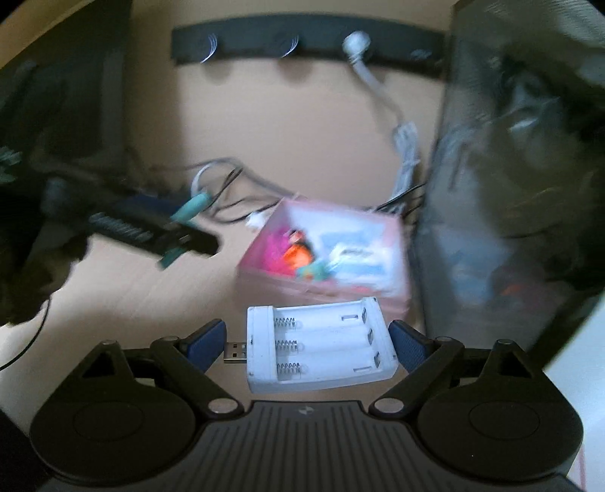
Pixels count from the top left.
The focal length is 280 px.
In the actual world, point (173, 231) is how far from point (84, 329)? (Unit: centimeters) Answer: ~29.1 cm
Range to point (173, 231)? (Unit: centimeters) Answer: ~12.8 cm
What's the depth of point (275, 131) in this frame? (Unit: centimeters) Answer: ~47.4 cm
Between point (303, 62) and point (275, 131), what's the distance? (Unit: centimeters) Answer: ~13.9 cm
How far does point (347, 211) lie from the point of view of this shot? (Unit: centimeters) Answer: ~44.1 cm
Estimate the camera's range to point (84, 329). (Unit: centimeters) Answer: ~27.7 cm
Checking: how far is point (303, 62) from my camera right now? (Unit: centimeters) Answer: ~39.3 cm
